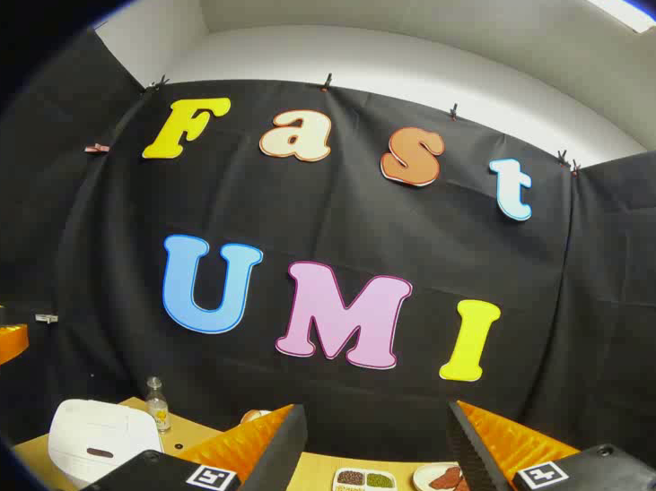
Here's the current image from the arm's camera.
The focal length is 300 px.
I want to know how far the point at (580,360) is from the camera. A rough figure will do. Roughly 59 cm.
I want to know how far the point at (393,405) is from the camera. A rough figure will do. Roughly 73 cm.
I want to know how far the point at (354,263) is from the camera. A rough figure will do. Roughly 82 cm.
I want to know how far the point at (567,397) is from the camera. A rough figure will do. Roughly 56 cm.
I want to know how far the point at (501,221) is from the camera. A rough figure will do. Roughly 84 cm.
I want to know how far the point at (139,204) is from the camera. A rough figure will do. Roughly 79 cm.
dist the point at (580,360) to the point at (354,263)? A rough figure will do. Roughly 85 cm.
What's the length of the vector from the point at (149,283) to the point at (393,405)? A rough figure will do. Roughly 87 cm.
